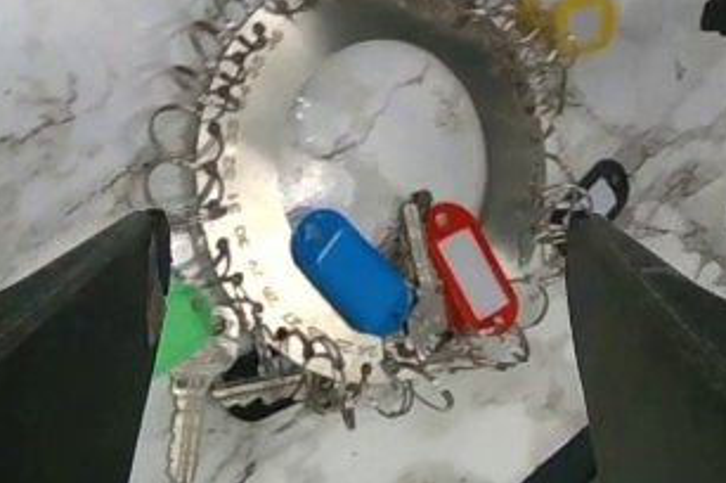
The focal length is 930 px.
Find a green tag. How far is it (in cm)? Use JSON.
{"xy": [190, 313], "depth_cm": 26.7}
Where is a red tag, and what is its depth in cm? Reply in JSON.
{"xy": [478, 294], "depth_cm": 31.8}
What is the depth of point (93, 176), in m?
0.26
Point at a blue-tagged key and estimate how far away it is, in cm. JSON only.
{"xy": [336, 259], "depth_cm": 28.9}
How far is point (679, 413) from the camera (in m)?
0.09
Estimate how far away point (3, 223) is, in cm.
24.3
